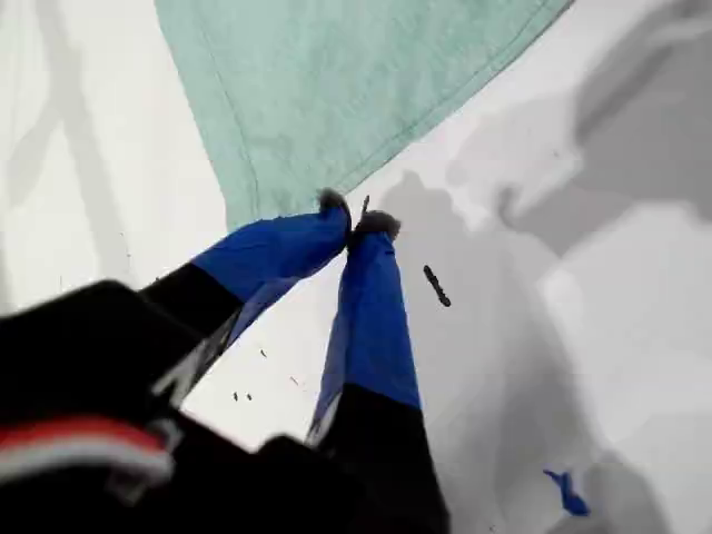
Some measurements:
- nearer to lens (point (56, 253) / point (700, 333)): point (700, 333)
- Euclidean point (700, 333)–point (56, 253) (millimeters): 334
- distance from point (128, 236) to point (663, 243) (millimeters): 244
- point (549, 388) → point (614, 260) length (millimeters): 42
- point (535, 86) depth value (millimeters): 156
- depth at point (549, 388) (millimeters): 163
